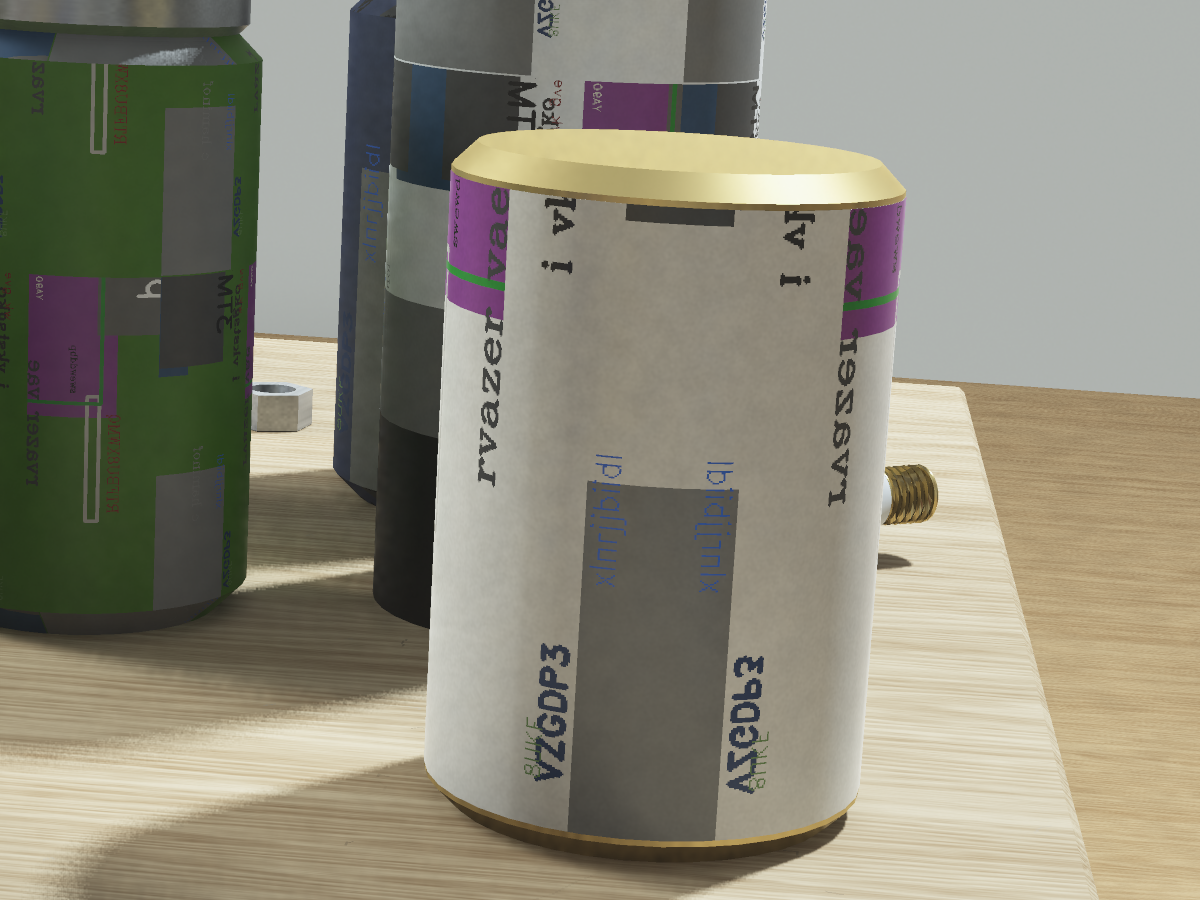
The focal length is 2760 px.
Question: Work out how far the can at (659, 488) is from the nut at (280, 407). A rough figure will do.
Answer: Approx. 342 millimetres.

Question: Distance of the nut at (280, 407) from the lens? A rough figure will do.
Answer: Approx. 750 millimetres.

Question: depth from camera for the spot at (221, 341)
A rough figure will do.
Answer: Approx. 547 millimetres.

